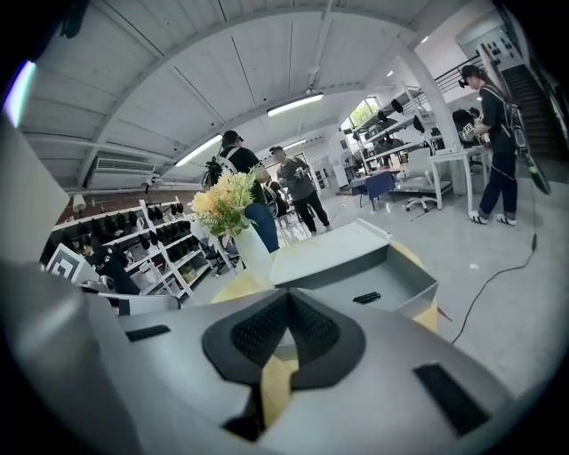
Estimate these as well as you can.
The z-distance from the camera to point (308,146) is 4.64m.
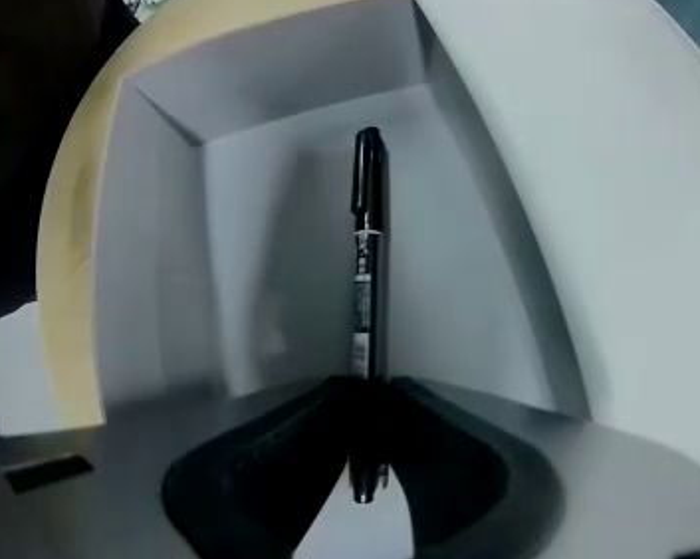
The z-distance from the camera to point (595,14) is 0.06m.
